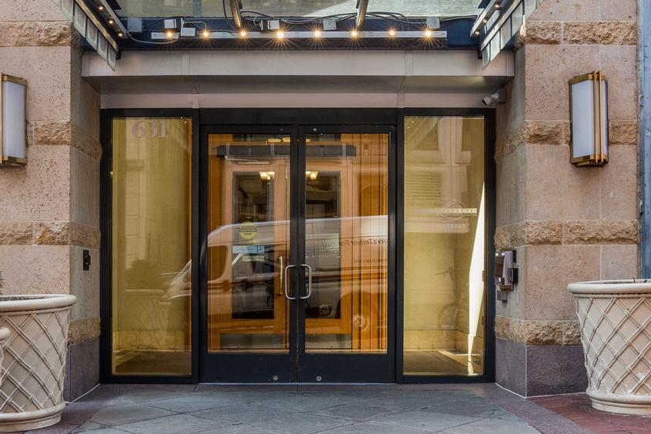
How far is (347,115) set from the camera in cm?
914

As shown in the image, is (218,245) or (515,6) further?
(218,245)

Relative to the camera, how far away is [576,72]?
843 cm

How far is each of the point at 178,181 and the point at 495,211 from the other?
11.3ft

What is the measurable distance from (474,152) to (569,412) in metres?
3.00

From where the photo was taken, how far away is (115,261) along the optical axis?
358 inches

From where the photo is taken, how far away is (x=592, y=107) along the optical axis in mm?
8015

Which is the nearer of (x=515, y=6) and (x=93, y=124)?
(x=515, y=6)

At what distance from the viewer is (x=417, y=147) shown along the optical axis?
9.29 metres

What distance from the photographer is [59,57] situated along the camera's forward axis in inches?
316

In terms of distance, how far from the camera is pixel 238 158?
9.17 metres

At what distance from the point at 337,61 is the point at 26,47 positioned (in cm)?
310

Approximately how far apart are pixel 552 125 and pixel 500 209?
1193 millimetres

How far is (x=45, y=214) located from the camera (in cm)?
802

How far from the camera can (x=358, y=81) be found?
885cm

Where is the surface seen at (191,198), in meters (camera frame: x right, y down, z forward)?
(-1.47, -0.21, 9.14)

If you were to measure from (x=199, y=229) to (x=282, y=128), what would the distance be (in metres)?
1.42

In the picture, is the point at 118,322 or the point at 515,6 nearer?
the point at 515,6

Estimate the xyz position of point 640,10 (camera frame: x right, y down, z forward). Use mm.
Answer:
(3075, -2043, 8426)

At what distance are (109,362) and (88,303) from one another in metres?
0.79

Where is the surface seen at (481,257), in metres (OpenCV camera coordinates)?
(1.65, 0.42, 9.27)
